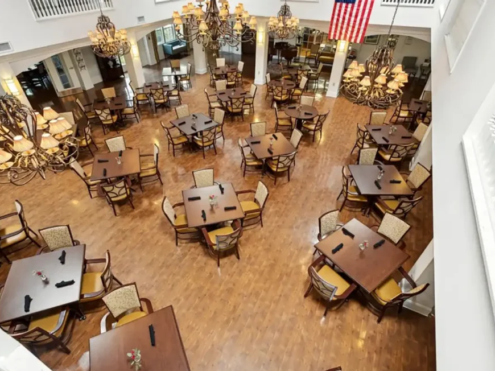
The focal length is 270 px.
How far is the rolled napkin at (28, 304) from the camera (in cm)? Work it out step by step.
Edges: (28, 294), (27, 312)
Actual size ≈ 25.5 cm
Apparent size = √((28 - 27)² + (312 - 294)²) = 18 px
Depth = focal length · actual size / apparent size = 270 · 25.5 / 18 = 382.5 cm
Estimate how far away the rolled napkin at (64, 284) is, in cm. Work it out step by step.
Edges: (55, 285), (74, 281)
Actual size ≈ 31.3 cm
Apparent size = √((74 - 55)² + (285 - 281)²) = 19 px
Depth = focal length · actual size / apparent size = 270 · 31.3 / 19 = 444.8 cm
